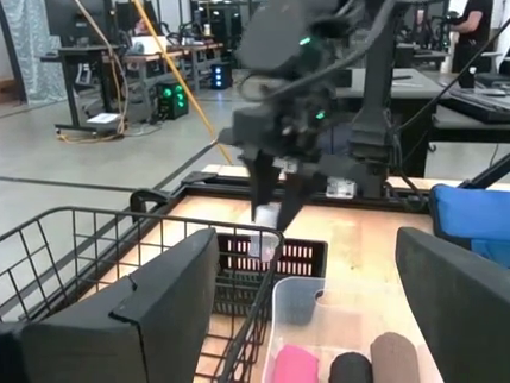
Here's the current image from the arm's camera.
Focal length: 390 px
In a mirror-image copy of the picture, is the brown roll at [392, 349] farther left than the pink roll at [297, 357]?
yes

If the pink roll at [297, 357] tows the brown roll at [392, 349] behind it, which way is the pair heading in the image, left or right?
left

